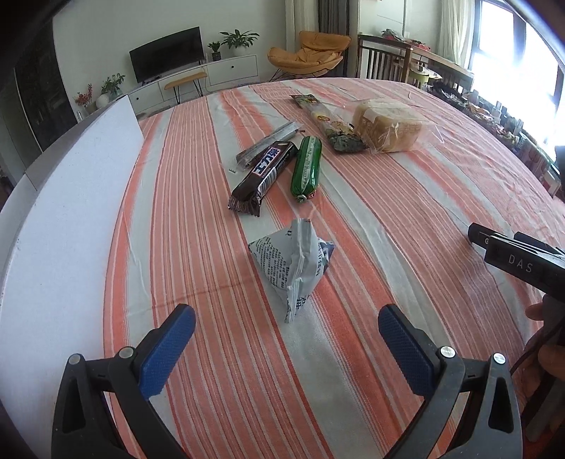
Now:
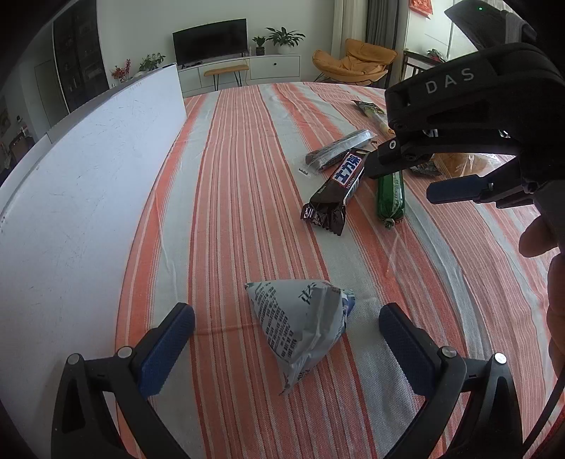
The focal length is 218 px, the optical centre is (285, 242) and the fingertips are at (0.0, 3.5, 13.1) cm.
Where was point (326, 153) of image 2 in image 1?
[252, 151]
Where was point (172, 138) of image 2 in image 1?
[133, 161]
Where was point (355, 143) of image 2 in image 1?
[280, 136]
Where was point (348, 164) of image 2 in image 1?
[267, 157]
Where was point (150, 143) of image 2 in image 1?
[114, 170]
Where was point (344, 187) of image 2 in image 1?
[260, 177]
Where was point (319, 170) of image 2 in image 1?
[246, 166]
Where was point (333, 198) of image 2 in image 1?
[250, 188]
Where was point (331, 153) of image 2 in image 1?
[256, 150]
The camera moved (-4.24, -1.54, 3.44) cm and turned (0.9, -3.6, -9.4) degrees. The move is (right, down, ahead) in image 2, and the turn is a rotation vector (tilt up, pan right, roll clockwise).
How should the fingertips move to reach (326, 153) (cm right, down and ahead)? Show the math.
In image 1: (252, 151)
Lens distortion: too large to triangulate
Depth ≈ 17.9 cm
Right of the camera ≈ 3.7 cm
Down from the camera ≈ -7.9 cm
From the fingertips = (right, down, depth) - fingertips = (3.7, -7.9, 17.9) - (0.0, 3.5, 13.1) = (3.7, -11.4, 4.8) cm
Would closing now pinch that exact spot? no
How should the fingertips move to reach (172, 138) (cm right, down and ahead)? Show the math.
In image 1: (133, 161)
Lens distortion: too large to triangulate
Depth ≈ 22.5 cm
Right of the camera ≈ -14.2 cm
Down from the camera ≈ -13.1 cm
From the fingertips = (right, down, depth) - fingertips = (-14.2, -13.1, 22.5) - (0.0, 3.5, 13.1) = (-14.2, -16.6, 9.4) cm
Would closing now pinch that exact spot? no
